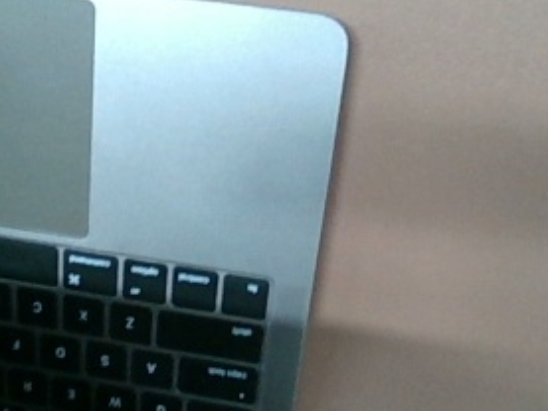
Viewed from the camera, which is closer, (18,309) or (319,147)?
(319,147)

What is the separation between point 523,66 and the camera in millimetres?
255

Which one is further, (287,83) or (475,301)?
(475,301)

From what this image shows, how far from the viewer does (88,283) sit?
0.942 feet

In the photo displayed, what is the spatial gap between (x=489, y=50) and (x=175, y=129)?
0.349 feet

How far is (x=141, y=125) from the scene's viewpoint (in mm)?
268

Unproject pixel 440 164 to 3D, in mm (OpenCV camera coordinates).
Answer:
(56, -13, 267)

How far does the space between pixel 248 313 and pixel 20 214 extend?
0.093 metres

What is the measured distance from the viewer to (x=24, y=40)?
0.264 meters

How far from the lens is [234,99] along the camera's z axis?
10.29 inches

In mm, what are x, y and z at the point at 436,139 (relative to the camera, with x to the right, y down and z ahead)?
(54, -22, 264)

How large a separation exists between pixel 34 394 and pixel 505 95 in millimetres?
213

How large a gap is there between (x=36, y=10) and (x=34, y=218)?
0.243 ft

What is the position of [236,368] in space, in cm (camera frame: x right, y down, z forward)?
(-1.5, 6.3, 29.0)

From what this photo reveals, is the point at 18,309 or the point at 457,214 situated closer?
the point at 457,214

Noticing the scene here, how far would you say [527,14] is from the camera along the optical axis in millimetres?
250

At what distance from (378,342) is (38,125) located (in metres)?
0.148

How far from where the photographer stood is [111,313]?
28.9 centimetres

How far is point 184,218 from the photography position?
0.275 metres

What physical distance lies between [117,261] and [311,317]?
7.6 cm

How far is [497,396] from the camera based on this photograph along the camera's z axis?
28.7cm
